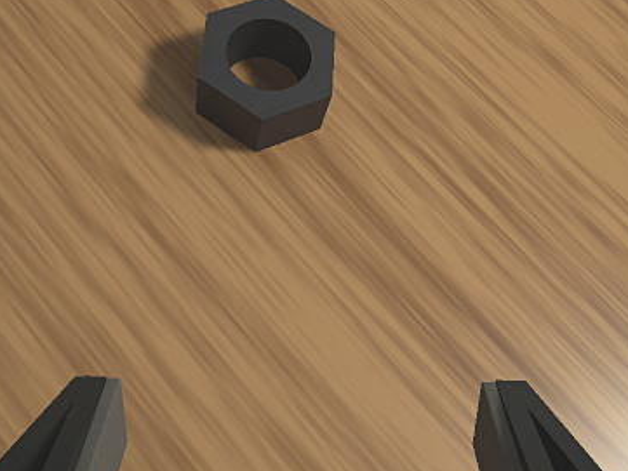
The distance between the camera and the spot at pixel (7, 348) comes out to 165 millimetres.
Measured in 3D, the distance from the nut at pixel (275, 42) to the spot at pixel (428, 14) is 50 millimetres.
The depth at the nut at pixel (275, 42) is 196 millimetres.
From where the picture was taken, the spot at pixel (16, 409) is about 162 millimetres away.
The estimated depth of the spot at pixel (428, 14) from the camera is 217 millimetres.
The spot at pixel (173, 176) appears at a camera distance of 186 millimetres.
The distance between the camera and the spot at pixel (61, 110) comes out to 187 millimetres.
The distance between the camera and the spot at pixel (42, 16) comes out to 196 millimetres.
